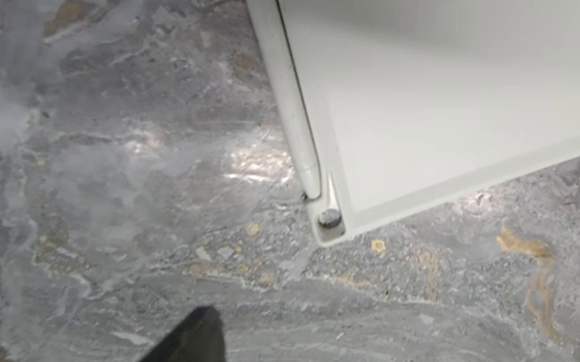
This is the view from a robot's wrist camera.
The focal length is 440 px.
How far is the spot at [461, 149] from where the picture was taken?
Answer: 15.1 centimeters.
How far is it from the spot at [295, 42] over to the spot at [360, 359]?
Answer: 12.6 centimeters.
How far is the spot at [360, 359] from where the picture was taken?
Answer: 19.6 centimeters.
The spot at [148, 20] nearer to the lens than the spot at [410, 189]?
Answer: Yes.
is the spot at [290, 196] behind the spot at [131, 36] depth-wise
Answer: Yes.
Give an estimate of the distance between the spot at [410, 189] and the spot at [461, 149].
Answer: 2.3 centimeters.
